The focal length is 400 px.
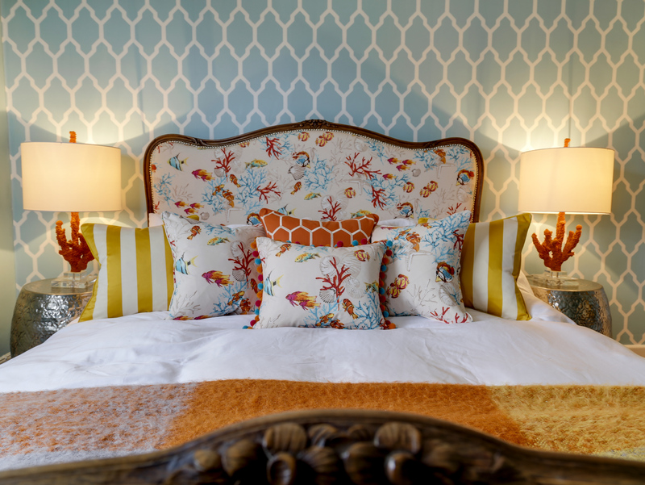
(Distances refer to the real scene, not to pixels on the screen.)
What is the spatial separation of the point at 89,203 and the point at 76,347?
1005 millimetres

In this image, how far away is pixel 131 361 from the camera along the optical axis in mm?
1130

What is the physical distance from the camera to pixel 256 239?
1627mm

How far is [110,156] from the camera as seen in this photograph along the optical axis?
2.08 m

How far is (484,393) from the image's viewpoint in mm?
922

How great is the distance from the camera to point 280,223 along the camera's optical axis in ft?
5.73

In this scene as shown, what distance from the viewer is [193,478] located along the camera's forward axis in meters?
0.34

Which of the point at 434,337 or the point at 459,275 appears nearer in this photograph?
the point at 434,337

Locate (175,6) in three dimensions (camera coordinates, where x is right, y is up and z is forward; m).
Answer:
(-0.82, 1.32, 2.26)

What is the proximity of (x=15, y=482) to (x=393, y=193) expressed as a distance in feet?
6.95

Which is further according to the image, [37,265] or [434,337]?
[37,265]

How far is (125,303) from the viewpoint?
1646 millimetres

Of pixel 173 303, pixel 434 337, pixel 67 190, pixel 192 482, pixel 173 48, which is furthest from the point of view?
pixel 173 48

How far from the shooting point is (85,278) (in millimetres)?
2076

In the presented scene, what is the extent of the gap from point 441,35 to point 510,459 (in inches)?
98.1

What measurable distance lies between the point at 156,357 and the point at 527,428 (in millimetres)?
958

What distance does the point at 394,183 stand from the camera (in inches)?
89.9

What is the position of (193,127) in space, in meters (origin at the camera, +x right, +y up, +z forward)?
(-0.74, 0.66, 2.32)

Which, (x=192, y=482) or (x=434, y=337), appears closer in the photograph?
(x=192, y=482)

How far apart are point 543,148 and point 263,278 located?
1923 mm

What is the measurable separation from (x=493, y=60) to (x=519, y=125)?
41 centimetres

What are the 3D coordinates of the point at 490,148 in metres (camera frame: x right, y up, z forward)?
(1.01, 0.56, 2.43)

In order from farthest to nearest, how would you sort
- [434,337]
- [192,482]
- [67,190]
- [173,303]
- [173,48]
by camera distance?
[173,48]
[67,190]
[173,303]
[434,337]
[192,482]
